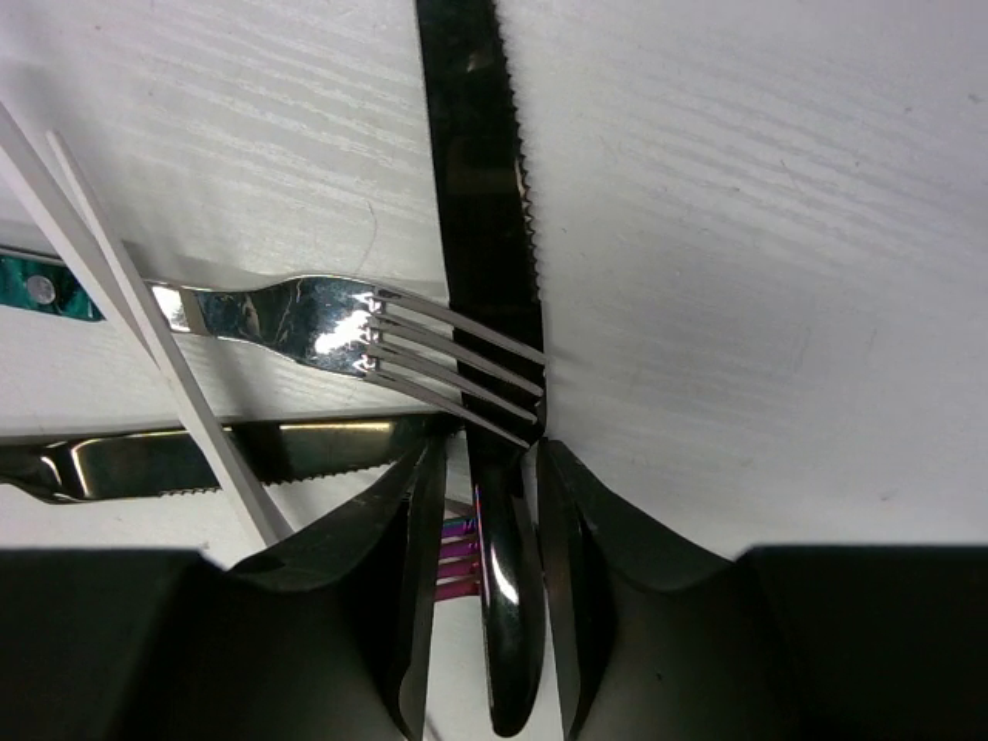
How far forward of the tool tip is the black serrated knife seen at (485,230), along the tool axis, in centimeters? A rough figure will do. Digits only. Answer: 2
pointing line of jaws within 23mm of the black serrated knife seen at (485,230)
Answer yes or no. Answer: No.
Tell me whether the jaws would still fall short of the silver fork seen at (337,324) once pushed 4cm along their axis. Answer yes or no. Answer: No.
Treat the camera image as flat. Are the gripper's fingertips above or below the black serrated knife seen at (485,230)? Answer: Below.
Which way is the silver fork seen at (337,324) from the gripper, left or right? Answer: left
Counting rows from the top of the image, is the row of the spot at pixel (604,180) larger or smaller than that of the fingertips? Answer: Smaller.
